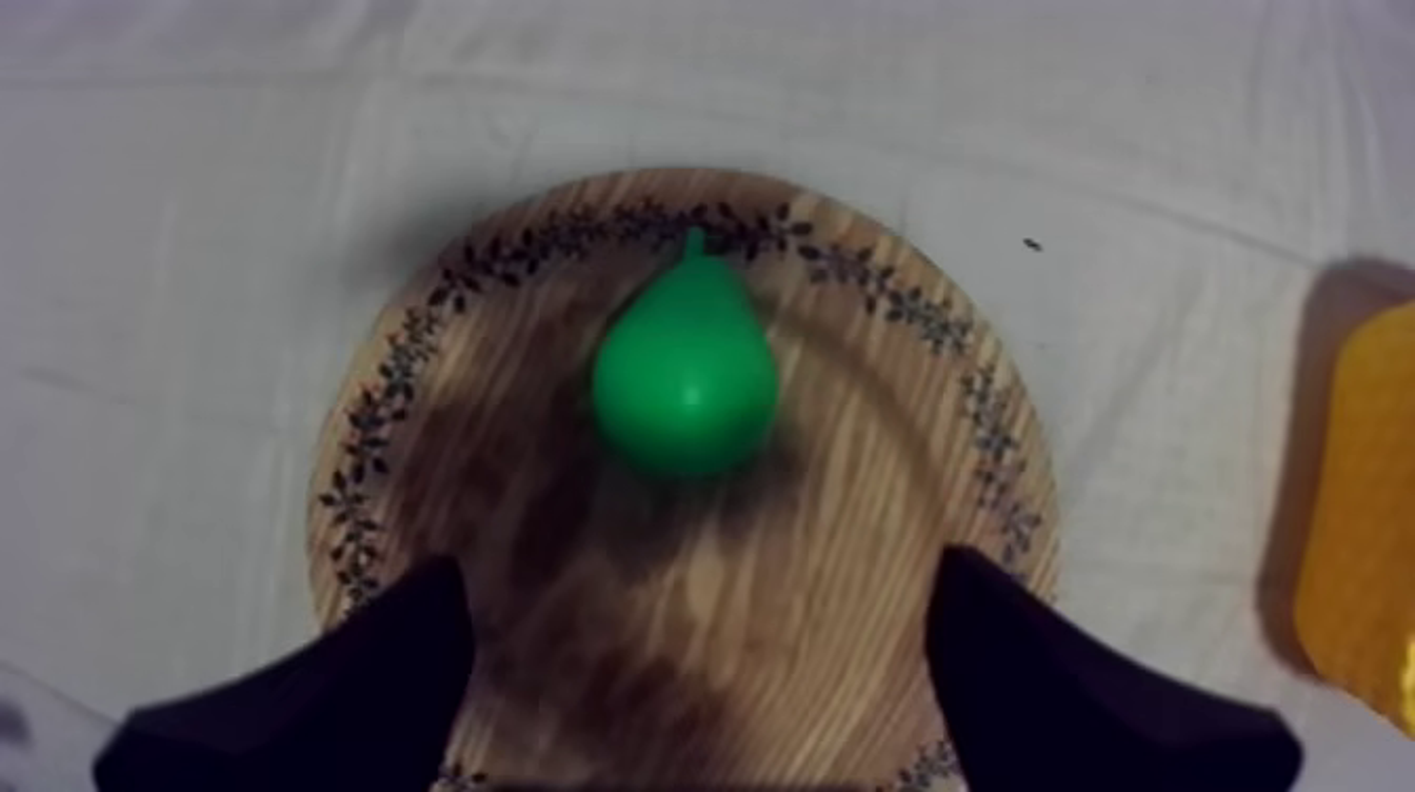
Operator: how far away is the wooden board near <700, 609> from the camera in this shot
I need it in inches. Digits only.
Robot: 12.5
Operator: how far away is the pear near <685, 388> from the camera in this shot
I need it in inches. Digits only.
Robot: 10.2
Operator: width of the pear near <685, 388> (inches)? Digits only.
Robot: 2.5
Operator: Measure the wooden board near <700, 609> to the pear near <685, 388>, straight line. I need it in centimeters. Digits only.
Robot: 10.4
